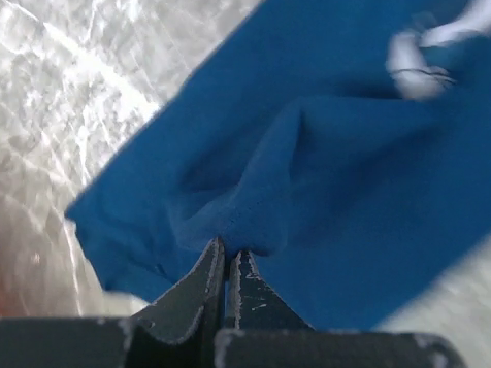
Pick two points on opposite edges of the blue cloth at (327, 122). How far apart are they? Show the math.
Real size ≈ 21.4 cm
Endpoints: (233, 33), (465, 253)
Size in the image = sqrt((465 - 233)^2 + (253 - 33)^2) = 320 px
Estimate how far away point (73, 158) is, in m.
0.296
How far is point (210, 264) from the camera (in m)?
0.117
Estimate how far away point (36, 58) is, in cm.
29.1
